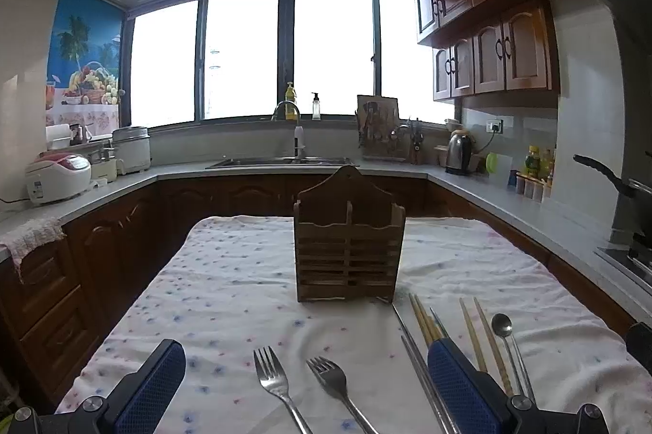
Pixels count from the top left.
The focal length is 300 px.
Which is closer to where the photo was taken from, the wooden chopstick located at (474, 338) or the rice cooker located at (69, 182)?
The wooden chopstick, by the look of it.

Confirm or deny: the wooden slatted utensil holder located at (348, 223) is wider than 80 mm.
Yes

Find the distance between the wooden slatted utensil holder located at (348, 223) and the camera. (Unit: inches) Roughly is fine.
Around 15 in.

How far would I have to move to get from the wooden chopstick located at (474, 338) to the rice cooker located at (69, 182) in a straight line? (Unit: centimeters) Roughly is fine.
Approximately 145 cm.

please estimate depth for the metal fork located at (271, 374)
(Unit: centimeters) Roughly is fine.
Looks like 29 cm.

